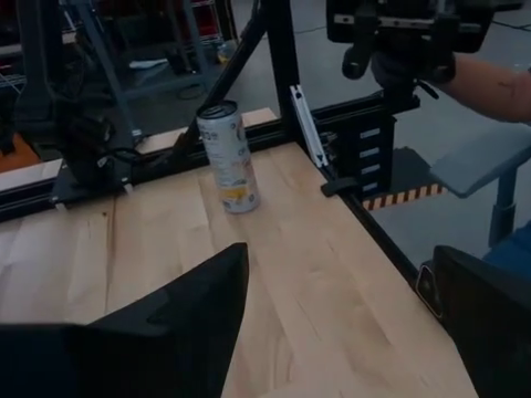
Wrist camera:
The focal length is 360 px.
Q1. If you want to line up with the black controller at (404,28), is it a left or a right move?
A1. right

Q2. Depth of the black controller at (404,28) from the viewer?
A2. about 360 mm

